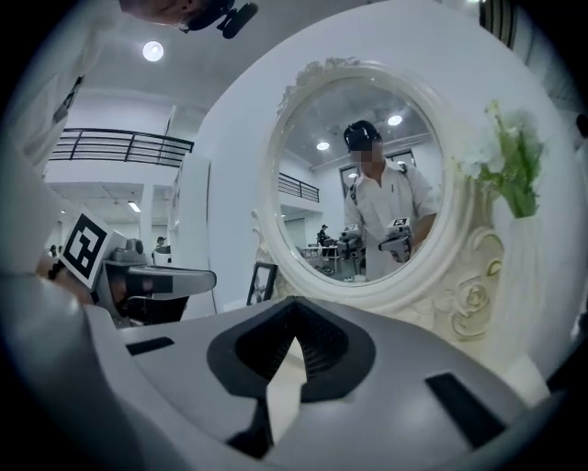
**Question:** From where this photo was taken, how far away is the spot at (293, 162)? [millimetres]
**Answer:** 420 millimetres

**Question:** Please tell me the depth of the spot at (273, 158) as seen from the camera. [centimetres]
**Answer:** 44.2 centimetres

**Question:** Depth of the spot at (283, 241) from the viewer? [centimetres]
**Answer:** 41.2 centimetres

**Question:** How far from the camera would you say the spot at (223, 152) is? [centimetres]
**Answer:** 87.2 centimetres

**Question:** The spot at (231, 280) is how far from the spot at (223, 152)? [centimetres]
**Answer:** 89.9 centimetres

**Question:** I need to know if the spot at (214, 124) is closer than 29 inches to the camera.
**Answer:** no

